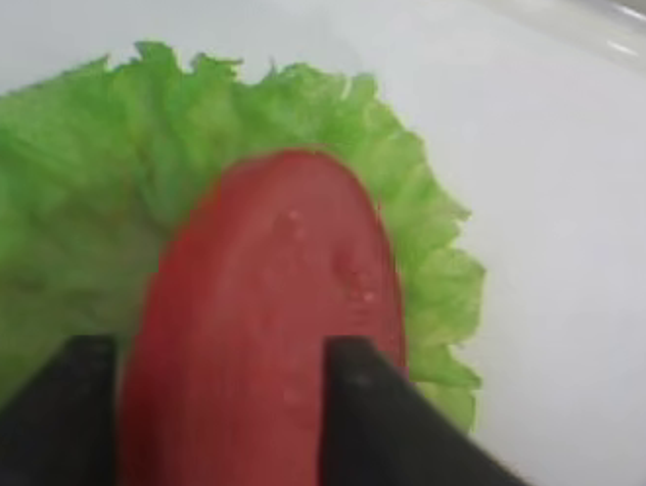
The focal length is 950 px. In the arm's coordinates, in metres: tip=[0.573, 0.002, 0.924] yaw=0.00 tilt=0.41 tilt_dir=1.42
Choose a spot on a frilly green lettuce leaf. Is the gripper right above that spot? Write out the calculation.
Frilly green lettuce leaf: at (8, 263)
Spot straight below the gripper: (223, 407)
Gap right in the picture ≈ -0.037 m
Gap up in the picture ≈ 0.016 m
Picture right, in the arm's axes = (cos(yaw), sin(yaw)) = (cos(0.00), sin(0.00)) = (1.000, 0.000)
Picture up, in the arm's axes = (-sin(yaw), cos(yaw)) = (0.000, 1.000)
Move = gap right × picture right + gap up × picture up = -0.037 × (1.000, 0.000) + 0.016 × (0.000, 1.000) = (-0.037, 0.016) m
Goal = tip + move = (0.573, 0.002) + (-0.037, 0.016) = (0.536, 0.018) m
Length of the move = √((-0.037)² + 0.016²) = 0.040 m
Lined up (within 0.02 m)? 0.040 ≥ 0.02, so no
